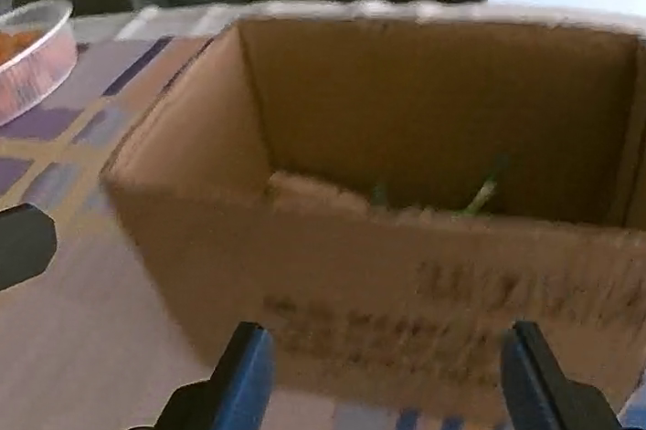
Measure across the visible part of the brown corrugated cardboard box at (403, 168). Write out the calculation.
Actual size ≈ 19.7 cm
Edge pixels: (397, 406), (407, 22)
Size in pixels = √((407 − 397)² + (406 − 22)²) = 384 px
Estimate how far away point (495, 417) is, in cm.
25.9
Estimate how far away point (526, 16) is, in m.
0.620
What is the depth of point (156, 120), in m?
0.244
